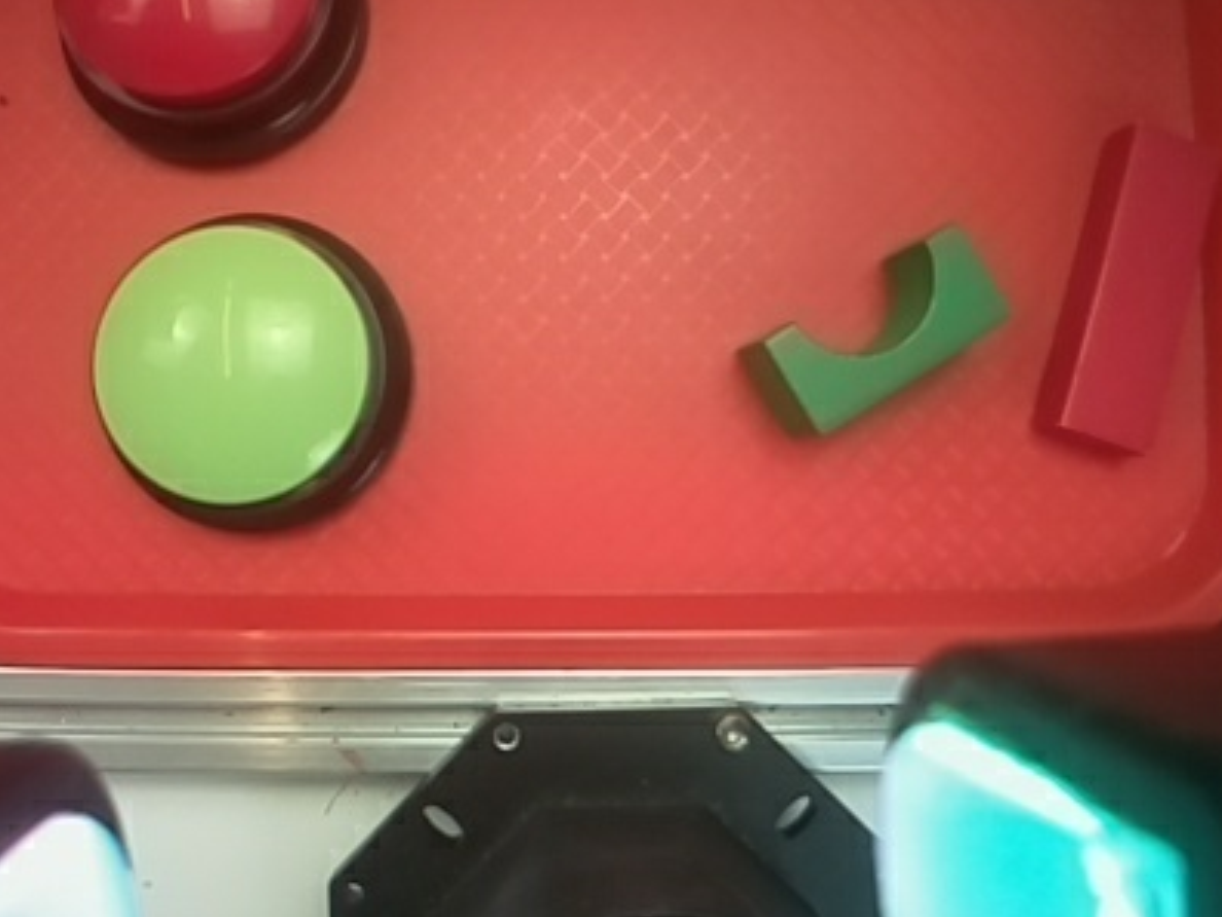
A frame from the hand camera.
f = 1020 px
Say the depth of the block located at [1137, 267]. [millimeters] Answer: Approximately 278mm.
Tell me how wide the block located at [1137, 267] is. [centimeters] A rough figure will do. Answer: Approximately 3cm.
